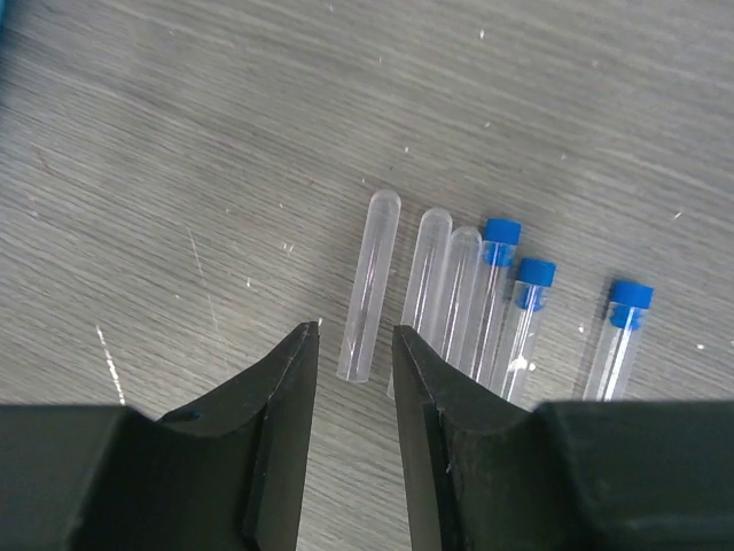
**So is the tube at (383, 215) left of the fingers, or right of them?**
right

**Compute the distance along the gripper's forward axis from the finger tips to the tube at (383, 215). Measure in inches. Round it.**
roughly 2 inches

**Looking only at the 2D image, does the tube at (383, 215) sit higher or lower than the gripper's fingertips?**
higher

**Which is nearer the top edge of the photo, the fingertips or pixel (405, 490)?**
the fingertips

